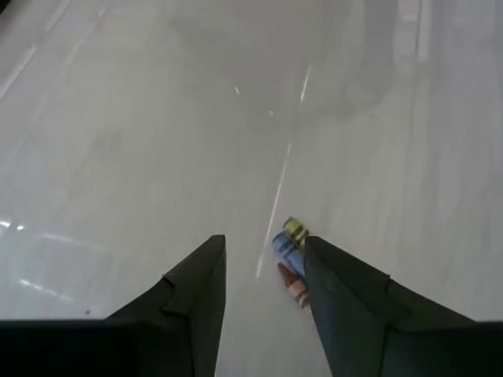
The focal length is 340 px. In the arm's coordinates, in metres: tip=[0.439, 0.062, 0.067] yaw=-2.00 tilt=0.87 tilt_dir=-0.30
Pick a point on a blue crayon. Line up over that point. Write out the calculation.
Blue crayon: pixel (288, 246)
Going straight down, the gripper lands at: (276, 296)
Error right in the picture ≈ 0.008 m
Error up in the picture ≈ 0.023 m
Picture right, in the arm's axes = (cos(yaw), sin(yaw)) = (cos(-2.00), sin(-2.00)) = (-0.416, -0.909)
Picture up, in the arm's axes = (-sin(yaw), cos(yaw)) = (0.909, -0.416)
Move = error right × picture right + error up × picture up = 0.008 × (-0.416, -0.909) + 0.023 × (0.909, -0.416) = (0.018, -0.017) m
Goal = tip + move = (0.439, 0.062) + (0.018, -0.017) = (0.457, 0.045) m
Length of the move = √(0.018² + (-0.017)²) = 0.025 m
Already lined up (within 0.02 m)? 0.025 ≥ 0.02, so no
